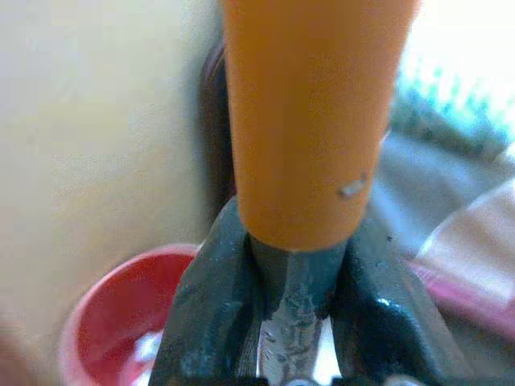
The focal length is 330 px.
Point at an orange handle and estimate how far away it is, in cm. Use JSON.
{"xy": [311, 64], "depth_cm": 4.7}
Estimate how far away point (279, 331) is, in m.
0.081
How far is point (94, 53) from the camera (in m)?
0.419
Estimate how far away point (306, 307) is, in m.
0.073
